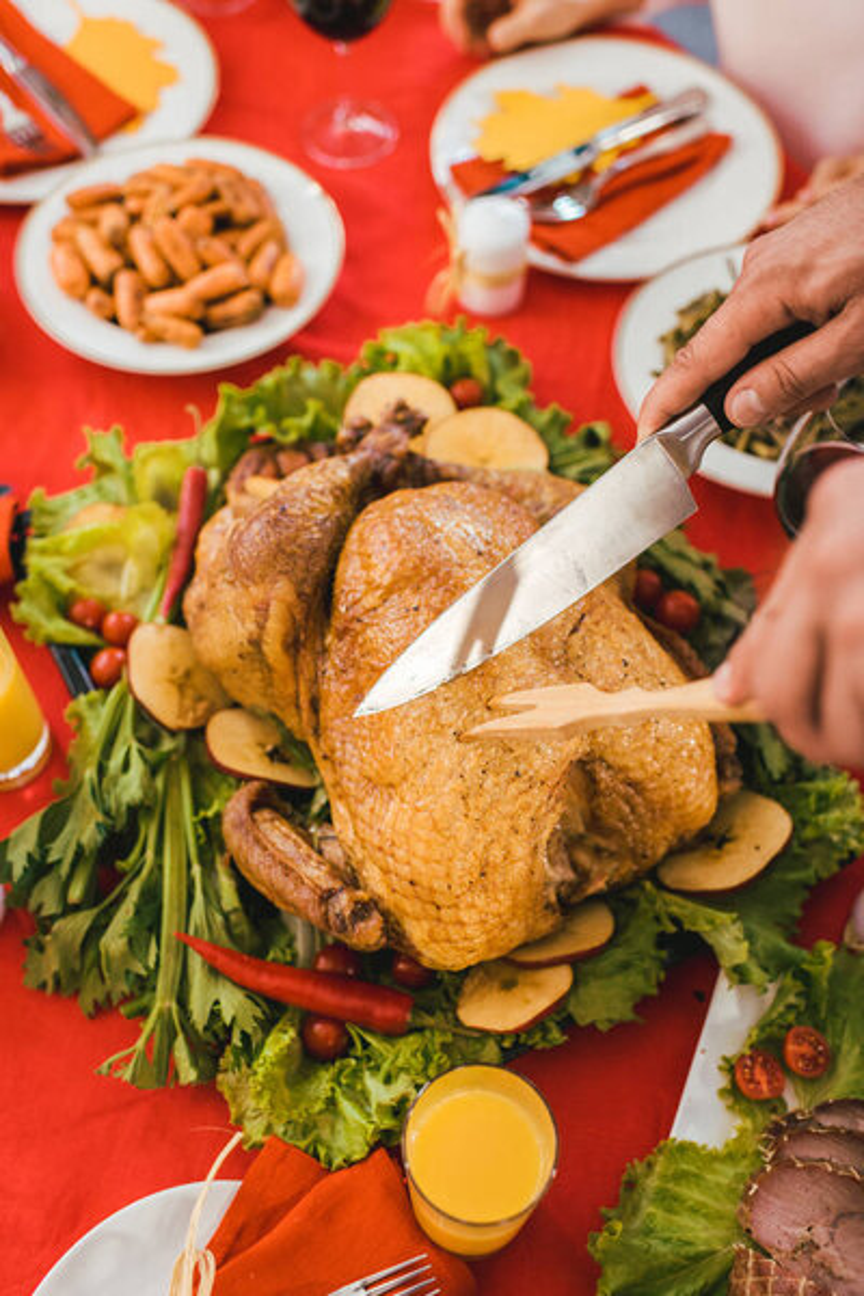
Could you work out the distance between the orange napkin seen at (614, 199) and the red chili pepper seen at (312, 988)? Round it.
Between the orange napkin seen at (614, 199) and the red chili pepper seen at (312, 988), the distance is 64 cm.

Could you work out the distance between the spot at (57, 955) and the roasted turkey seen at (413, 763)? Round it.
Between the spot at (57, 955) and the roasted turkey seen at (413, 763), the distance is 22 cm.

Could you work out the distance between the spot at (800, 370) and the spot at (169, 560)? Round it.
Between the spot at (800, 370) and the spot at (169, 560), the distance is 42 cm.

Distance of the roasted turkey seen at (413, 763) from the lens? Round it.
The image puts the roasted turkey seen at (413, 763) at a depth of 83 cm.

